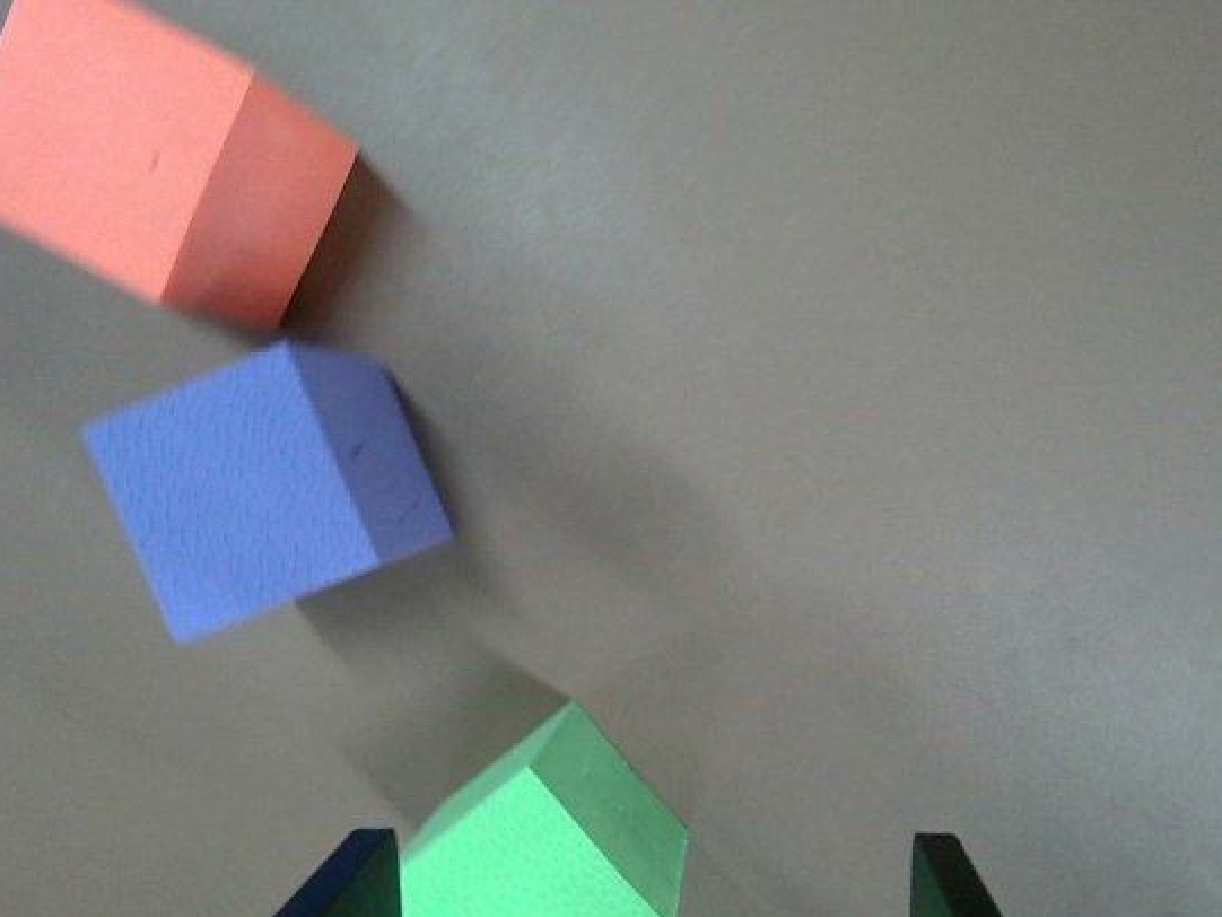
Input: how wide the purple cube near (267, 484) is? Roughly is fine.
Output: 82 mm
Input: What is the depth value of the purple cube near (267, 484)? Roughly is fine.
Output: 222 mm
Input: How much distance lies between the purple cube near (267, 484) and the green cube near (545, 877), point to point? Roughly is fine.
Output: 125 mm
